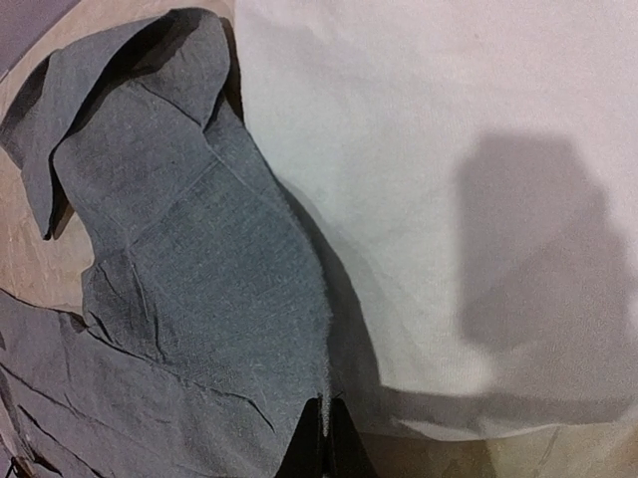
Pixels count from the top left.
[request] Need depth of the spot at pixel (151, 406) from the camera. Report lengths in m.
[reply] 0.170 meters.
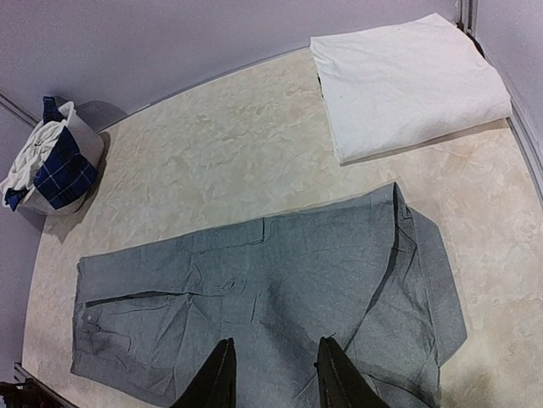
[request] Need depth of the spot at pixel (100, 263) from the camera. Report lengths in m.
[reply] 0.480 meters.
